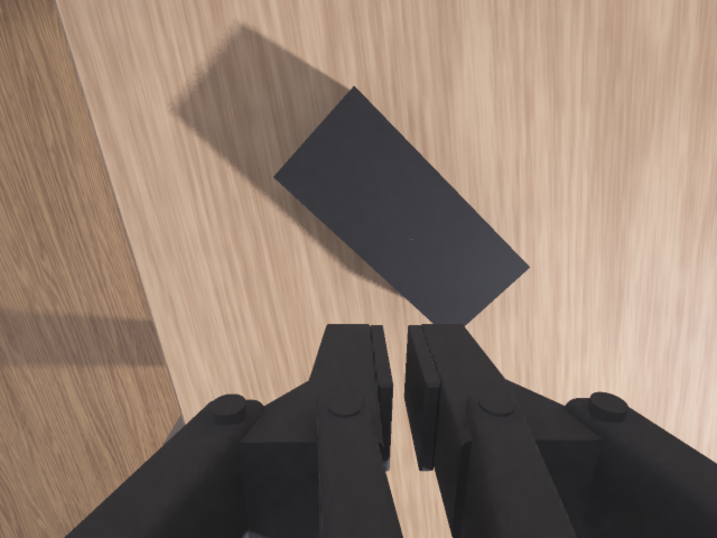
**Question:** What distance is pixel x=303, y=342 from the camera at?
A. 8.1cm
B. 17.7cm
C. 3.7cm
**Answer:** B

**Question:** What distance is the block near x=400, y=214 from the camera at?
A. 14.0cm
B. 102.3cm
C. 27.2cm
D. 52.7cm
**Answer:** A

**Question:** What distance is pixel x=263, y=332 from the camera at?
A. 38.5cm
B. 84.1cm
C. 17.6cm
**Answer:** C

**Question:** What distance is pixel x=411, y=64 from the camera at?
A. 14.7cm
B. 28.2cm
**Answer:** A

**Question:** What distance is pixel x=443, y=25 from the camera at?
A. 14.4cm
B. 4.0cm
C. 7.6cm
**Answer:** A

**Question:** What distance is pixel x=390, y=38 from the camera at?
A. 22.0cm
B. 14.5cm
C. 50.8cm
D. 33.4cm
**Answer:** B

